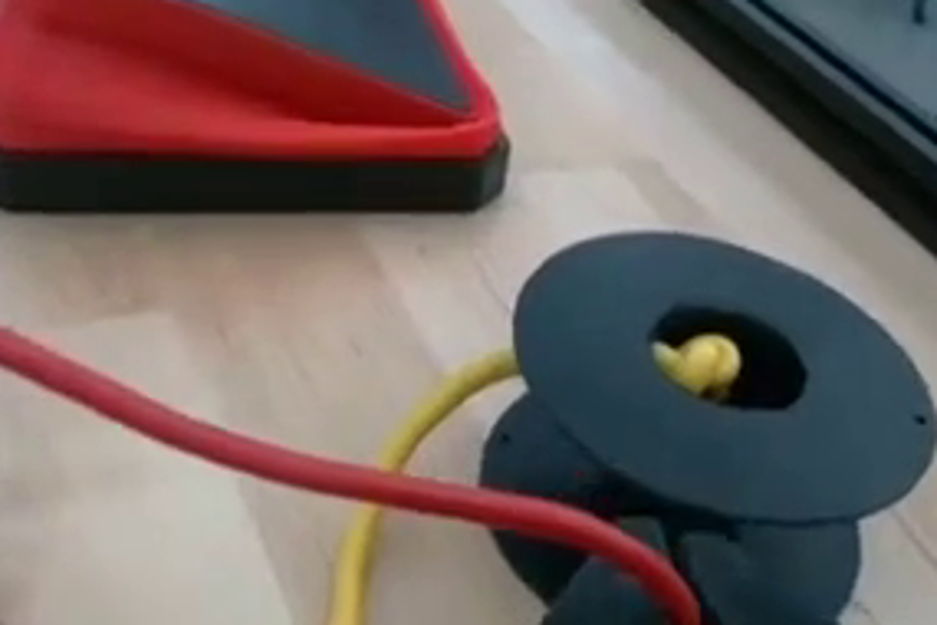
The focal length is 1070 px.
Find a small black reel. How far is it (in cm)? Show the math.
Position in the image: (770, 465)
Endpoints: (513, 327), (911, 483)
Size in pixels = √((911 − 513)² + (483 − 327)²) = 427 px
Actual size ≈ 6.2 cm
Distance from the camera = focal length × actual size / size in pixels = 1070 × 6.2 / 427 = 15.5 cm
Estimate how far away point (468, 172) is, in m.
0.24
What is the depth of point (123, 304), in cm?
19.6
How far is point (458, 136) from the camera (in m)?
0.23
